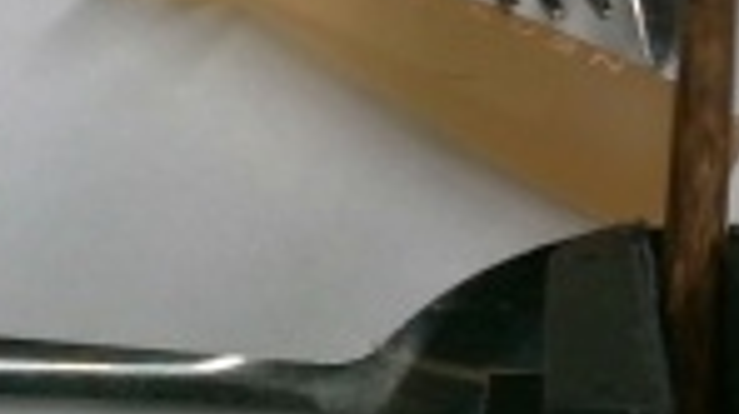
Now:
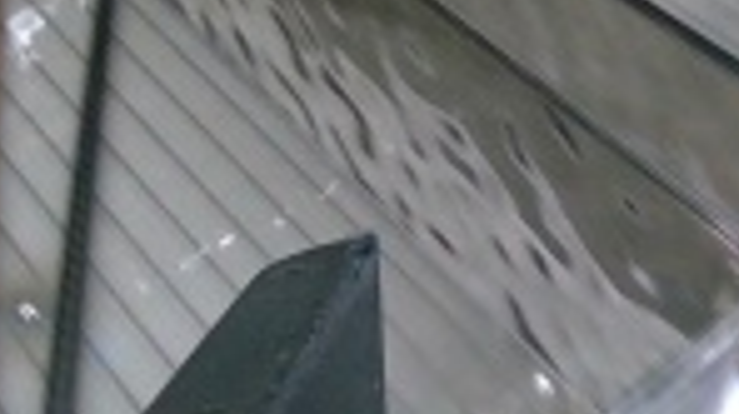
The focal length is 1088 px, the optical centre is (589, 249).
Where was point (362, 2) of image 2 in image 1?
out of view
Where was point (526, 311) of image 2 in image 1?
out of view
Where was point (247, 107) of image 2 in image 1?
out of view
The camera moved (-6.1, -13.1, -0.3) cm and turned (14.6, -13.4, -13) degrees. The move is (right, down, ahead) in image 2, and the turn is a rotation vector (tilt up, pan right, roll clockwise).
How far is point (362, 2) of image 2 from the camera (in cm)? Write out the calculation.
In image 1: out of view, so can't triangulate
Depth ≈ 20.8 cm
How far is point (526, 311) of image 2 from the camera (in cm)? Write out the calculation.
In image 1: out of view, so can't triangulate
Depth ≈ 22.5 cm
